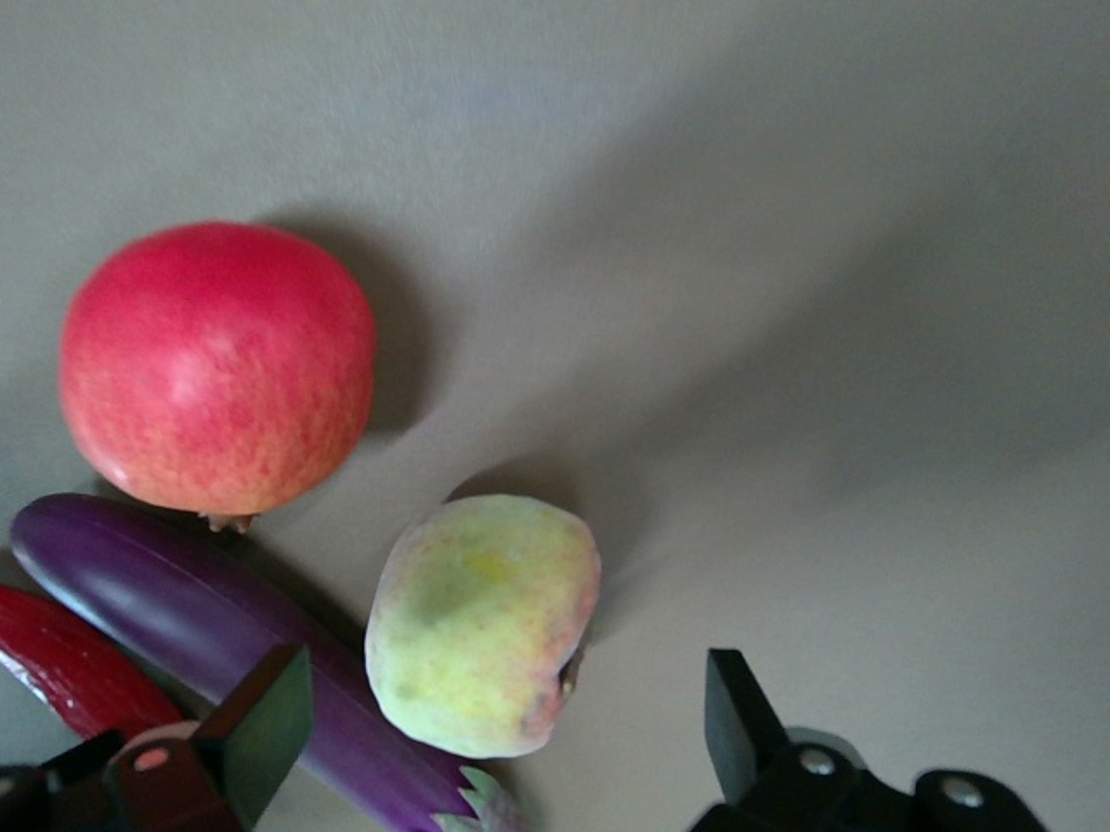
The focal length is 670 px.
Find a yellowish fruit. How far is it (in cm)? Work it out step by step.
Pixel: (484, 626)
Edge pixels: (443, 748), (515, 497)
Span in the image = √((515 - 443)² + (748 - 497)²) = 261 px
True span ≈ 7.4 cm
Depth = focal length · true span / span in the image = 670 · 7.4 / 261 = 19.0 cm
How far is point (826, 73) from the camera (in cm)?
17.8
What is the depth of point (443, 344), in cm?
21.2
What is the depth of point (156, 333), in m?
0.144
